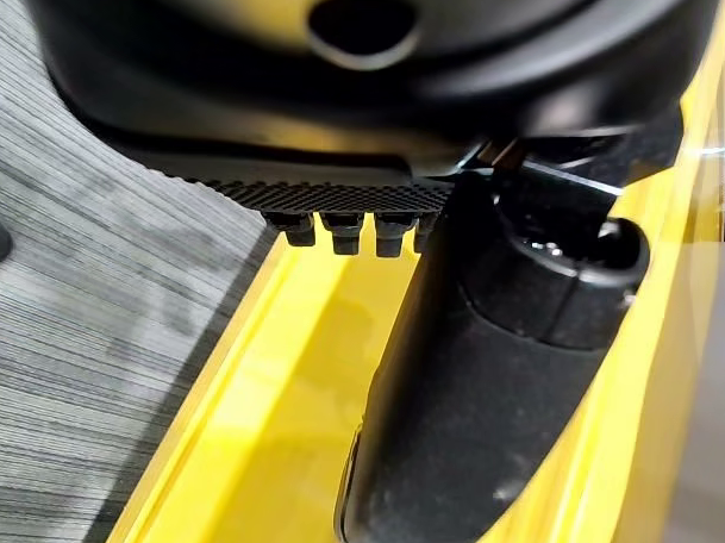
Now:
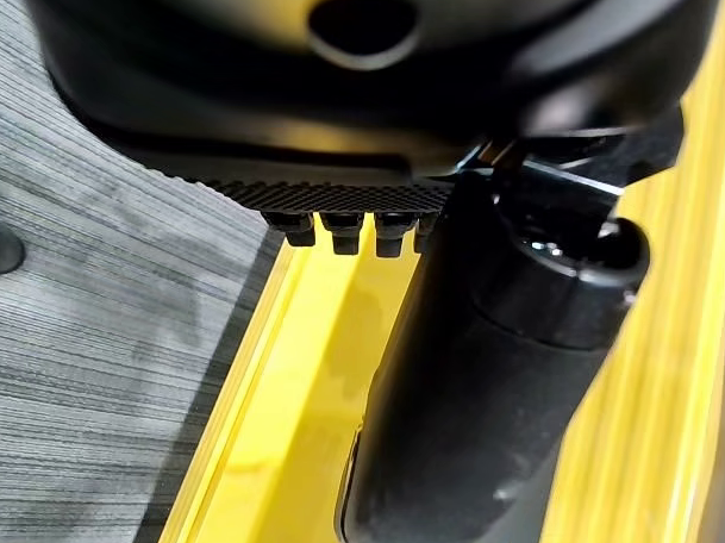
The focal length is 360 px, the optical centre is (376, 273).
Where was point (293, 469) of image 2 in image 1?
[251, 477]
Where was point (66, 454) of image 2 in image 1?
[29, 442]
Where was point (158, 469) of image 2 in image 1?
[119, 467]
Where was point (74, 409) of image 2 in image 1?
[42, 398]
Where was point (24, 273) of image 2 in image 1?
[11, 262]
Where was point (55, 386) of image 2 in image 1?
[27, 374]
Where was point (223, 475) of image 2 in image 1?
[181, 477]
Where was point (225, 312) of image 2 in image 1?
[204, 317]
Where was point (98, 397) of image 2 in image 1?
[68, 389]
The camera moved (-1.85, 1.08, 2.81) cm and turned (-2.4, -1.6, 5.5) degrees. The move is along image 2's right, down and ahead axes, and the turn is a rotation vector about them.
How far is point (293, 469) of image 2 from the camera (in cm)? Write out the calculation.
Match in image 1: (251, 477)
Lens distortion: small
Without the rotation = (251, 477) rotated by (2.4, 1.6, -5.5) degrees = (284, 466)
Parallax in x = 284 − 293 = -9 px, too small to triangulate
Depth ≈ 44.7 cm
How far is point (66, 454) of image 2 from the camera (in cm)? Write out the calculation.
Match in image 1: (29, 442)
Lens distortion: small
Without the rotation = (29, 442) rotated by (2.4, 1.6, -5.5) degrees = (71, 450)
Parallax in x = 71 − 66 = 5 px, too small to triangulate
Depth ≈ 46.3 cm
